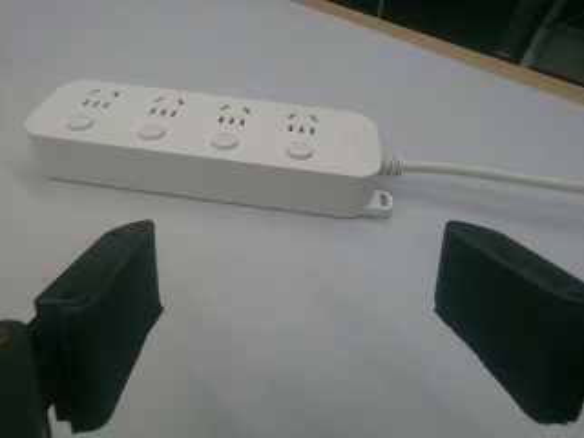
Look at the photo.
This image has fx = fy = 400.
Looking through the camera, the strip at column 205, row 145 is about 0.218 m away.
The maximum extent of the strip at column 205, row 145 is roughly 0.198 m.
